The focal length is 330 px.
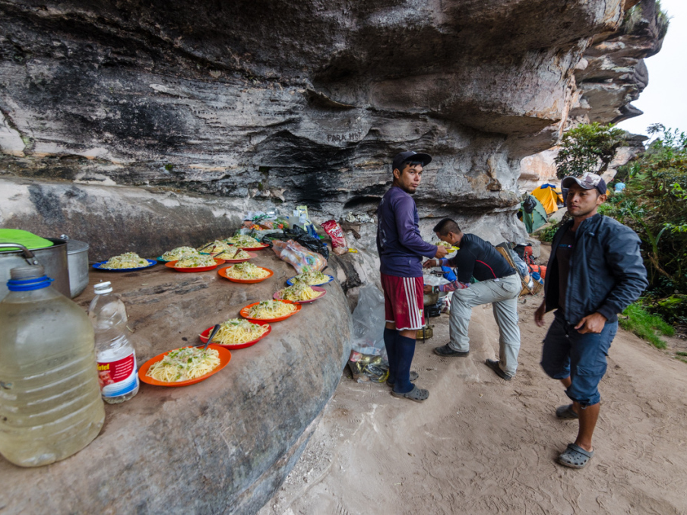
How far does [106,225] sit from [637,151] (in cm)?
2664

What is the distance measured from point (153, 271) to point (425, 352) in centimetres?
354

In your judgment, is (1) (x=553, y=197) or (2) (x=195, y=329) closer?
(2) (x=195, y=329)

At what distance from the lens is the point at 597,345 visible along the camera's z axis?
2.60 m

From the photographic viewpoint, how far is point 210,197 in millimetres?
5118

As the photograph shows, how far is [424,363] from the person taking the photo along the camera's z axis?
14.5ft

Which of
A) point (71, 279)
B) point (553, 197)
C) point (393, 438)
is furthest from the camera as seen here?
point (553, 197)

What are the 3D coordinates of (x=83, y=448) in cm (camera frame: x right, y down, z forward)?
(-100, 74, 129)

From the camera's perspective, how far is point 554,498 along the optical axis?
8.95ft

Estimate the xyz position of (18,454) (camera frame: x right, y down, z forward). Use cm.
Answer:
(-113, 69, 117)

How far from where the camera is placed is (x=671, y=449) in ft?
10.6

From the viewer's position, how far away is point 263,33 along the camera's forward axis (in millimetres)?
4472

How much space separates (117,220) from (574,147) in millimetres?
17616

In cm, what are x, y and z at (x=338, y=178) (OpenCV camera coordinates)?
(-10, -155, 658)

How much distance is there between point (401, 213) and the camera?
321 centimetres

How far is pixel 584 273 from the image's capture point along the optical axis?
8.55 feet

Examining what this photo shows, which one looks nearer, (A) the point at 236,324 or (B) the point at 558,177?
(A) the point at 236,324

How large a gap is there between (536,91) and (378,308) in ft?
16.9

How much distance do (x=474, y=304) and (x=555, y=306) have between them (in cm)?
138

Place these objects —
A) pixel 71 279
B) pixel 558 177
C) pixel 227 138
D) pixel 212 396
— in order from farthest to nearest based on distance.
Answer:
pixel 558 177 → pixel 227 138 → pixel 71 279 → pixel 212 396

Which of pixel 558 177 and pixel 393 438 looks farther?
pixel 558 177

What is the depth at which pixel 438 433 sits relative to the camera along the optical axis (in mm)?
3488

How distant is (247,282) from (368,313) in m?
2.15
